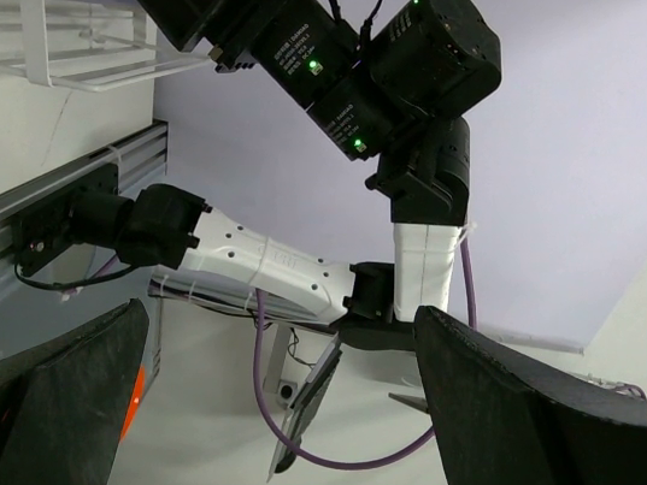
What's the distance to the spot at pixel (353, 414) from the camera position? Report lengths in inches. Roughly 44.5 in
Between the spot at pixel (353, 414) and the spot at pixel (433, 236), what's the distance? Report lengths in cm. Roughly 84.9 cm
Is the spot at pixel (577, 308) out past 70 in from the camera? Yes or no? No
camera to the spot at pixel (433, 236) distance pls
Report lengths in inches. Roughly 15.5 in
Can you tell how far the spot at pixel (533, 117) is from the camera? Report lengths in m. Roughly 0.739 m
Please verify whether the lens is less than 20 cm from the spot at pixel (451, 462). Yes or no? Yes
